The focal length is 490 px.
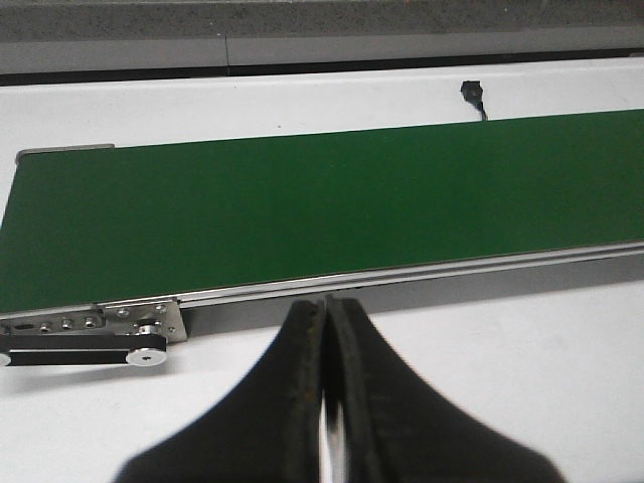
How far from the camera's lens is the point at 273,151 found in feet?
1.417

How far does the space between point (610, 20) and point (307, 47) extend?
1.226ft

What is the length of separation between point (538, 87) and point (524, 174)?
0.813ft

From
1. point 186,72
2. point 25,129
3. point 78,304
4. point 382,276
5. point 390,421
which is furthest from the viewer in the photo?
point 186,72

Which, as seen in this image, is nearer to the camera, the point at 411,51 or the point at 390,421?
the point at 390,421

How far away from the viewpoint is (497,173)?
1.413 feet

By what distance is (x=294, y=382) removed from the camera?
0.078 meters

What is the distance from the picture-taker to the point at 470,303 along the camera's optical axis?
1.415 ft

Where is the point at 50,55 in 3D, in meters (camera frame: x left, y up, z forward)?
(0.300, 0.180, 0.548)

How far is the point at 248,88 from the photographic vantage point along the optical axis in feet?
1.923

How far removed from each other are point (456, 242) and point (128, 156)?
27.9 centimetres

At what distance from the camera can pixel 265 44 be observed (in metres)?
0.574

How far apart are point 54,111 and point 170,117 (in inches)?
4.83

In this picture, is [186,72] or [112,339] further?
[186,72]

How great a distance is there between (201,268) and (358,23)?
0.353m

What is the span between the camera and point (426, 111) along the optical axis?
58.2 centimetres

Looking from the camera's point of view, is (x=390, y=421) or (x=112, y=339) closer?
(x=390, y=421)

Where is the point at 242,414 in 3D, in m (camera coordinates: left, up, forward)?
(0.011, -0.027, 0.068)

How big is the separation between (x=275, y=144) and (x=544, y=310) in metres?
0.276

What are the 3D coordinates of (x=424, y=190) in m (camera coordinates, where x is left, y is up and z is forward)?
(-0.085, 0.024, 0.414)

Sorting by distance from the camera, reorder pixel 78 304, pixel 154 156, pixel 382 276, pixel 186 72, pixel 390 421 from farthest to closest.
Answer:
pixel 186 72 > pixel 154 156 > pixel 382 276 > pixel 78 304 > pixel 390 421

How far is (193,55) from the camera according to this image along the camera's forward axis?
0.573 metres

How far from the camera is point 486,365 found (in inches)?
15.66
